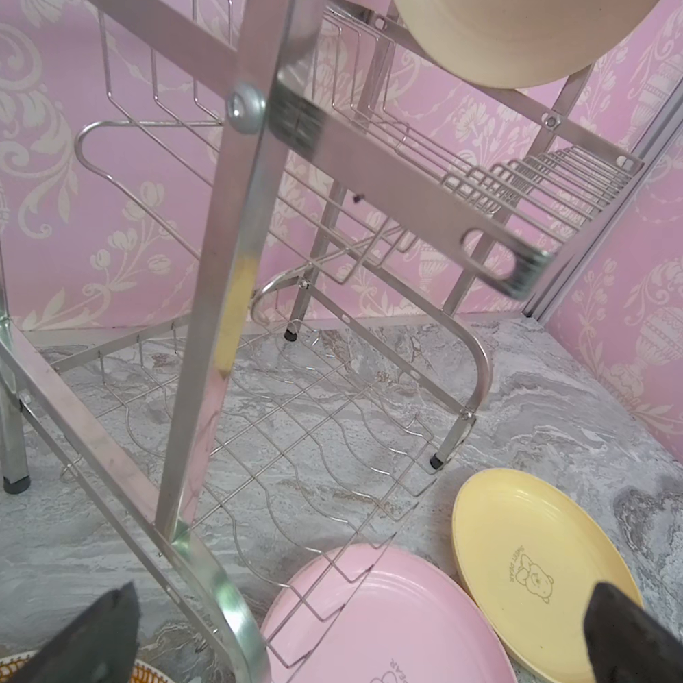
Q1. The dish rack at column 277, row 417 or the cream plate at column 524, row 15: which is closer to the fingertips of the gripper?
A1. The cream plate.

Q2. right or left: to end up in the horizontal centre of the frame, which way does the yellow plate at column 533, row 551 move?
A2. Left.

Q3. To get to the cream plate at column 524, row 15, which way along the depth axis does the yellow plate at column 533, row 551 move, closer to the camera or farther from it?
A3. Closer.

Q4. To place the dish rack at column 277, row 417 at the yellow plate at column 533, row 551, would a person move it down or up in the picture?
A4. Down.

